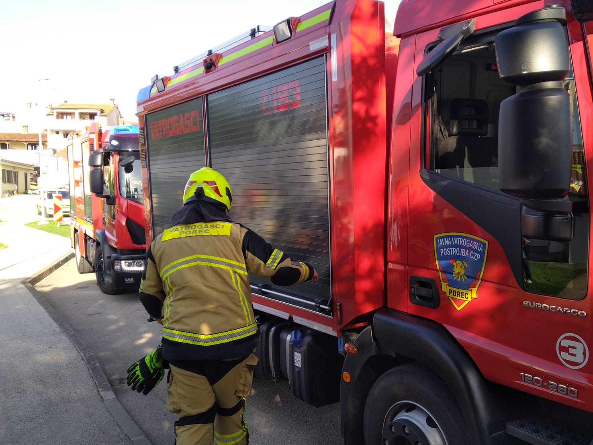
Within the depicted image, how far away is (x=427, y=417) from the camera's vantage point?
2811mm

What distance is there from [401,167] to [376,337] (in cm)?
94

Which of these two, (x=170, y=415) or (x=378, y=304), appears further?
(x=170, y=415)

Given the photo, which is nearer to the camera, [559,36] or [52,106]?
[559,36]

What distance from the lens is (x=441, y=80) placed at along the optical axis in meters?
2.77

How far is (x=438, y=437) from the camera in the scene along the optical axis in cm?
273

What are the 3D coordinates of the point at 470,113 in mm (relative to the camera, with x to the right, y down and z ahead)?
(825, -516, 2674)

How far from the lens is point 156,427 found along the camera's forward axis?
453 centimetres

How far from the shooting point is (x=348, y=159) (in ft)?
10.5

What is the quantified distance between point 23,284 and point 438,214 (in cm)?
960

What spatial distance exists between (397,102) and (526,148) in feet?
4.00

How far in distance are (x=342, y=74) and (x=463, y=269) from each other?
1325mm

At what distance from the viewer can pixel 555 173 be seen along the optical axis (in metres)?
1.90

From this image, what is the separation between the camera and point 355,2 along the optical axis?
3.20m

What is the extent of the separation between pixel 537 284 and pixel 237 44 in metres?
3.18

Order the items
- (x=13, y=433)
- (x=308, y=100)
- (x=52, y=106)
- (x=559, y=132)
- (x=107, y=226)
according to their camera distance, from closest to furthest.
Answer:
(x=559, y=132) < (x=308, y=100) < (x=13, y=433) < (x=107, y=226) < (x=52, y=106)

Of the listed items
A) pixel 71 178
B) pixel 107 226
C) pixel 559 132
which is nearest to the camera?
pixel 559 132

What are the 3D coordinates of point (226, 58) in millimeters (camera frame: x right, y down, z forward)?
(-556, -1314, 4679)

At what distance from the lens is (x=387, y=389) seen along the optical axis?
120 inches

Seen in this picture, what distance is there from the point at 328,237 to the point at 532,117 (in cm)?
174

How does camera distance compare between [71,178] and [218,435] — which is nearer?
[218,435]

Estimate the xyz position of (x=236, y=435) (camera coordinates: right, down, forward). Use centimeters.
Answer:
(-35, 125, 333)

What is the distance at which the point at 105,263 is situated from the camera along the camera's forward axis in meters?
9.98
